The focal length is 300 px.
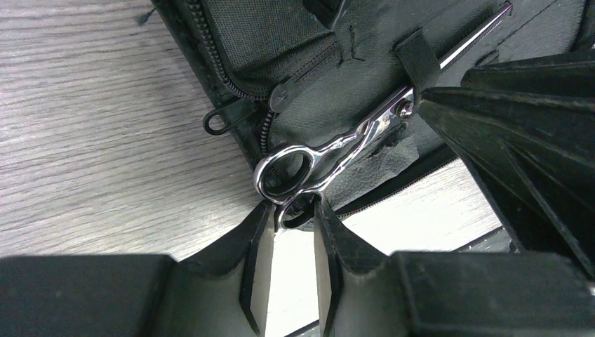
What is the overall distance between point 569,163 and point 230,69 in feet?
0.337

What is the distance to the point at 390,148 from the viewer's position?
0.154 meters

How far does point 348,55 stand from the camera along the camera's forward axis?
0.122 meters

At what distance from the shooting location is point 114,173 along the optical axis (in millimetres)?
110

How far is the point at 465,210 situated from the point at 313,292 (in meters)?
0.148

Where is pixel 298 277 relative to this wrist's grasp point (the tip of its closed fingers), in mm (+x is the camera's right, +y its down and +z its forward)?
(4, 52, 47)

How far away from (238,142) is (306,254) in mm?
97

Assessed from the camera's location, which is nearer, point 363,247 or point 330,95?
point 363,247

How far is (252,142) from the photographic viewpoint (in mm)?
122

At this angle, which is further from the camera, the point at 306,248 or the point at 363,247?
the point at 306,248

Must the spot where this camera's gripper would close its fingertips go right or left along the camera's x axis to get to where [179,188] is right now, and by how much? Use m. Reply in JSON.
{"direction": "left", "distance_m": 0.046}

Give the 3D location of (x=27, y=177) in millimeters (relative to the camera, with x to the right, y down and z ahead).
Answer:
(-89, 3, 98)

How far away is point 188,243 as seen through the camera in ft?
0.466

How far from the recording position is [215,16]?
93mm

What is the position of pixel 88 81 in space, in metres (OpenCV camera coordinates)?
(-0.065, -0.027, 0.092)

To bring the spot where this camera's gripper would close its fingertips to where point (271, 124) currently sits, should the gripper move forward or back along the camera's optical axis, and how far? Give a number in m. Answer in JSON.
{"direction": "back", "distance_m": 0.028}

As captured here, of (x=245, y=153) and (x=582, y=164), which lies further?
(x=245, y=153)

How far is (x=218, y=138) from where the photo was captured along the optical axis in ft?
0.400

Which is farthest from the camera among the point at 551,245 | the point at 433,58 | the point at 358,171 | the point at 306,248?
the point at 306,248

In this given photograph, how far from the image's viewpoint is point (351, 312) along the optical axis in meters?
0.056

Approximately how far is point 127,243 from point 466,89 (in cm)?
14.8

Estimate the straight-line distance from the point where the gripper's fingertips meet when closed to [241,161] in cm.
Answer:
3.5

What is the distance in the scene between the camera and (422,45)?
0.131m

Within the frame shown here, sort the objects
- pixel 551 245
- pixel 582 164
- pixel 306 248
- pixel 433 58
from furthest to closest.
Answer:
1. pixel 306 248
2. pixel 433 58
3. pixel 551 245
4. pixel 582 164

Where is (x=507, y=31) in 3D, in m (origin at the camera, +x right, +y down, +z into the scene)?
(0.109, -0.072, 0.156)

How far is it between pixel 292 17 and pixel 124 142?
0.240ft

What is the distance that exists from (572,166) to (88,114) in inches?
5.67
